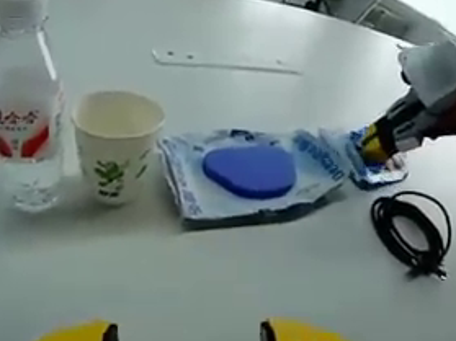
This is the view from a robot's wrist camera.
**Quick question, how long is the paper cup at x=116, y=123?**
9.2 cm.

